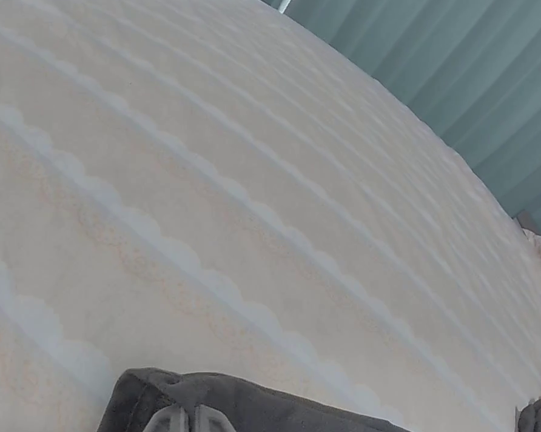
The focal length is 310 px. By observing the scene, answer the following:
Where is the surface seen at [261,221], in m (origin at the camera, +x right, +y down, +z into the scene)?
(-0.006, 0.004, 0.224)

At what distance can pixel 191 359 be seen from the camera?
134 millimetres

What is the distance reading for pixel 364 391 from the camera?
7.27 inches

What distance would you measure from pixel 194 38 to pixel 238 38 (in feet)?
0.40

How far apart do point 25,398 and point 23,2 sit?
16.11 inches

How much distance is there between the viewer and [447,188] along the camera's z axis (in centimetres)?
63.5

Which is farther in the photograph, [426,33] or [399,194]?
[426,33]

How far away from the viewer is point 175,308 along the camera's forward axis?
0.477ft

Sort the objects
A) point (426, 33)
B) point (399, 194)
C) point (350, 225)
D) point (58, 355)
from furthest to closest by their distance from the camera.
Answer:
point (426, 33) → point (399, 194) → point (350, 225) → point (58, 355)

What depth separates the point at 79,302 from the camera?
0.387ft

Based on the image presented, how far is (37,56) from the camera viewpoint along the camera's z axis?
8.11 inches

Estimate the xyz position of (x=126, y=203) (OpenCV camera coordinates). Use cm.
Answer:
(-8.1, -0.8, 16.6)

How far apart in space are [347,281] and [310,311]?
55 millimetres

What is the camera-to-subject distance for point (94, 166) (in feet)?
0.56

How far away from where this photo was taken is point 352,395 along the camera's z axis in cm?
17.7

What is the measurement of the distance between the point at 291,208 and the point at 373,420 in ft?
0.52

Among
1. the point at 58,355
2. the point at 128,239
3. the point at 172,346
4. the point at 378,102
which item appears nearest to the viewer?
the point at 58,355

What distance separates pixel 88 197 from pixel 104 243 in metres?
0.03

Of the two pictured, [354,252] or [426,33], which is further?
[426,33]

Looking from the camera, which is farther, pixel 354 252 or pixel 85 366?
pixel 354 252

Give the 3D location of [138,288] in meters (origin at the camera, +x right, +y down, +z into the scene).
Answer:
(-0.063, 0.035, 0.140)

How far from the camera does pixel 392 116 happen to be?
75.1 cm

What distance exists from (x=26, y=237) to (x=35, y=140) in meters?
0.07
